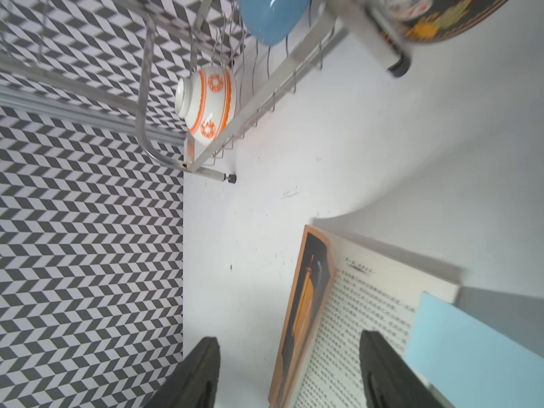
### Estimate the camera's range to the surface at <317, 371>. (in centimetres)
Around 22.9 centimetres.

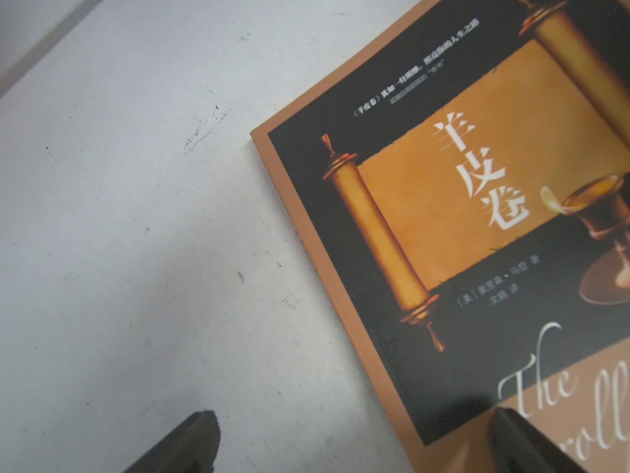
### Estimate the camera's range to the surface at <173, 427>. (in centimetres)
Around 12.1 centimetres.

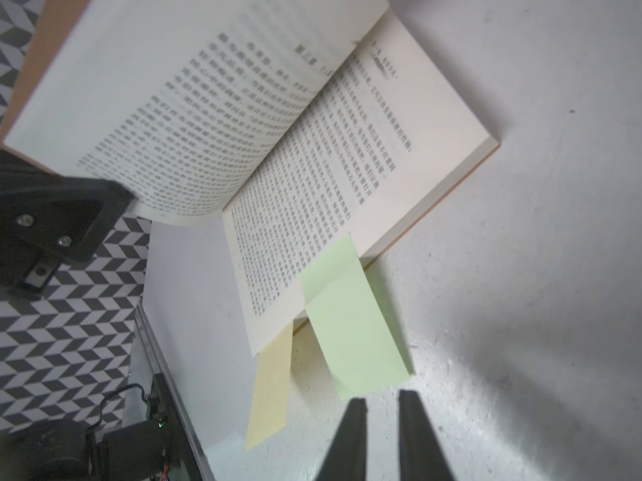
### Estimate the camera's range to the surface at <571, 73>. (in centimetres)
Around 8.6 centimetres.

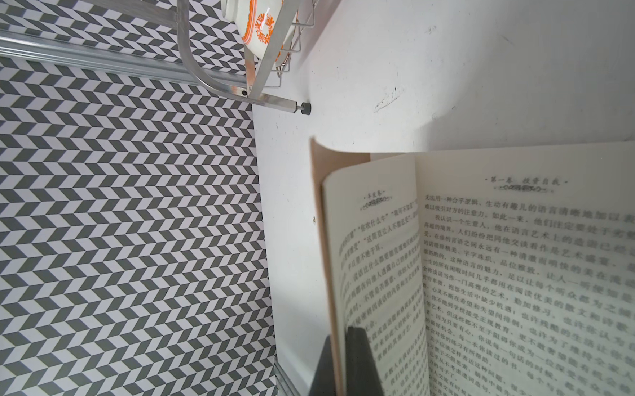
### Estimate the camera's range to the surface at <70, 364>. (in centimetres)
Around 48.3 centimetres.

